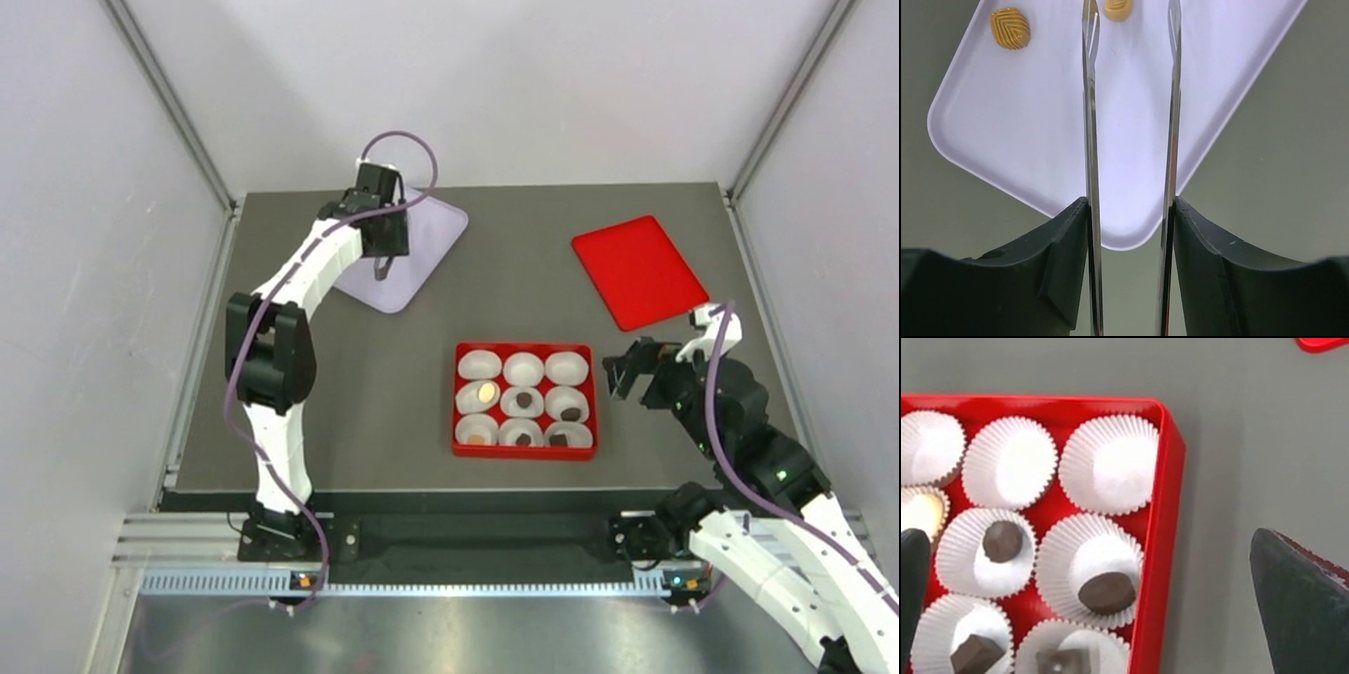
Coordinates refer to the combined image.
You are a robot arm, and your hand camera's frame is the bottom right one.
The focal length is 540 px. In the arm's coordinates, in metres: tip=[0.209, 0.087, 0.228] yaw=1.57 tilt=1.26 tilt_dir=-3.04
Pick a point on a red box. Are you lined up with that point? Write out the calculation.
Red box: at (1164, 545)
Spot straight below the gripper: (1198, 615)
Gap right in the picture ≈ -0.016 m
Gap up in the picture ≈ 0.043 m
Picture right, in the arm's axes = (cos(yaw), sin(yaw)) = (cos(1.57), sin(1.57)) = (0.001, 1.000)
Picture up, in the arm's axes = (-sin(yaw), cos(yaw)) = (-1.000, 0.001)
Move = gap right × picture right + gap up × picture up = -0.016 × (0.001, 1.000) + 0.043 × (-1.000, 0.001) = (-0.043, -0.016) m
Goal = tip + move = (0.209, 0.087) + (-0.043, -0.016) = (0.166, 0.071) m
Distance to move = √((-0.043)² + (-0.016)²) = 0.046 m
Lined up (within 0.02 m)? 0.046 ≥ 0.02, so no
